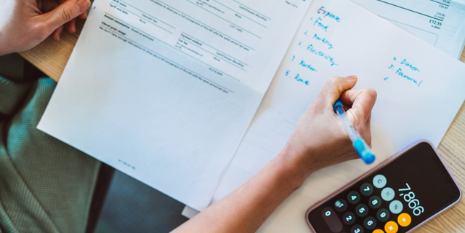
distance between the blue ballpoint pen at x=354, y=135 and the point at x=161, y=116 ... 27.4 centimeters.
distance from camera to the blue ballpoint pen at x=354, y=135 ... 40.0 centimeters.
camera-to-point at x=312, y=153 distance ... 49.0 centimeters.
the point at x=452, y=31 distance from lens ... 51.7 centimeters.
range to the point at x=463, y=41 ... 51.5 centimeters.
